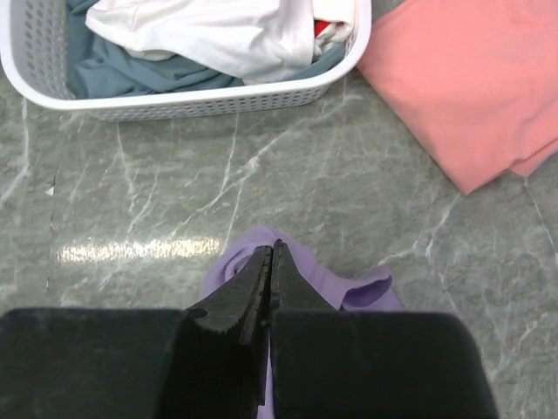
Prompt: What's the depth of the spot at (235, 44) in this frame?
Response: 12.9 inches.

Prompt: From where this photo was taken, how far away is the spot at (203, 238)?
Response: 14.8 inches.

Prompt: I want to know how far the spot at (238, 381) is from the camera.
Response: 2.4 inches.

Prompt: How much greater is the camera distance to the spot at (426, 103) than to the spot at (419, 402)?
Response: 13.1 inches.

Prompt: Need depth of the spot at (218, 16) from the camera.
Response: 12.8 inches.

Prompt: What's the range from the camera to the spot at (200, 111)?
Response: 14.7 inches.

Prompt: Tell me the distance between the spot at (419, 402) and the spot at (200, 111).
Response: 14.9 inches.

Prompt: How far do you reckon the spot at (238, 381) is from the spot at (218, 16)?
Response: 13.6 inches.

